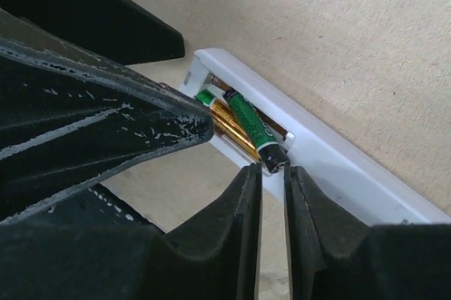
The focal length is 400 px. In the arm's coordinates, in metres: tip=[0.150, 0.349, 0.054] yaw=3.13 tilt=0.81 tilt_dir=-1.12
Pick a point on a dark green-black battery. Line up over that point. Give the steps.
Dark green-black battery: pixel (275, 159)
Spot straight below the gripper: (285, 163)
Error right in the picture ≈ -0.004 m
Error up in the picture ≈ 0.001 m
Picture right, in the arm's axes = (cos(yaw), sin(yaw)) = (cos(3.13), sin(3.13)) = (-1.000, 0.012)
Picture up, in the arm's axes = (-sin(yaw), cos(yaw)) = (-0.012, -1.000)
Move = error right · picture right + error up · picture up = -0.004 · (-1.000, 0.012) + 0.001 · (-0.012, -1.000) = (0.004, -0.001) m
Goal = tip + move = (0.150, 0.349) + (0.004, -0.001) = (0.154, 0.348) m
Distance to move = √(0.004² + (-0.001)²) = 0.004 m
Lined up before the move (within 0.02 m)? 0.004 < 0.02, so yes
